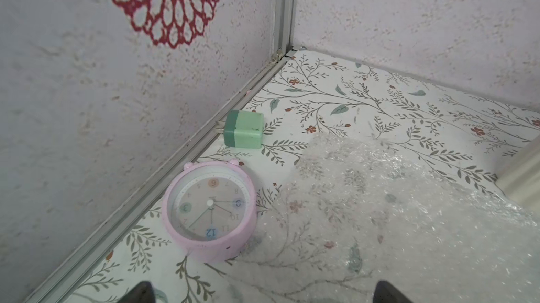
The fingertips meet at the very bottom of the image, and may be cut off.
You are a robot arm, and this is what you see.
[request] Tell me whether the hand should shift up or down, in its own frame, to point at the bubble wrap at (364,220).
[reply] In the gripper frame, the vertical direction toward the bubble wrap at (364,220) is down.
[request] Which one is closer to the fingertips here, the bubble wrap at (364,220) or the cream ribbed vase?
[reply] Between the cream ribbed vase and the bubble wrap, the end-of-arm tool is nearest to the bubble wrap.
